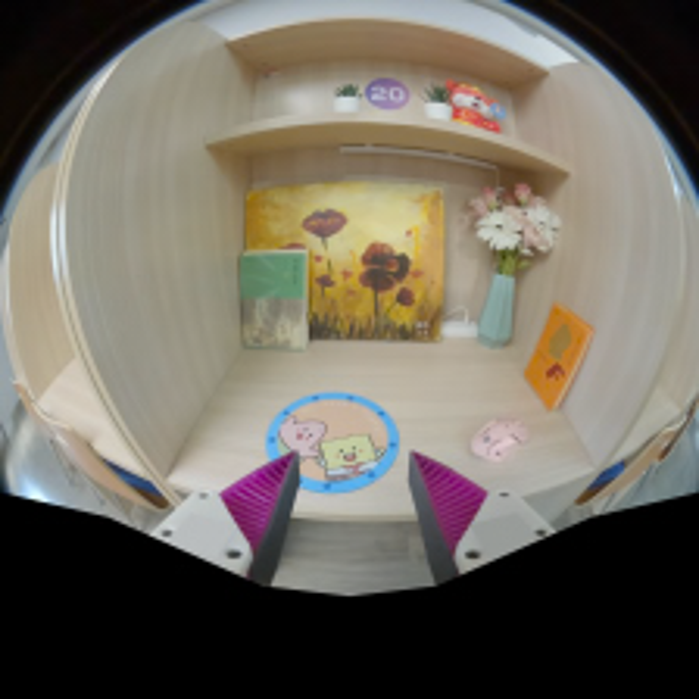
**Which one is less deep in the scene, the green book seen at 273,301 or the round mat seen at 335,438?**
the round mat

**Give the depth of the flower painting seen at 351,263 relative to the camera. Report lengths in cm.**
approx. 63.4 cm

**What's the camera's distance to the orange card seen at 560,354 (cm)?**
approx. 42.5 cm

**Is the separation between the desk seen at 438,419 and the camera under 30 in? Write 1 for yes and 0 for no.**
1

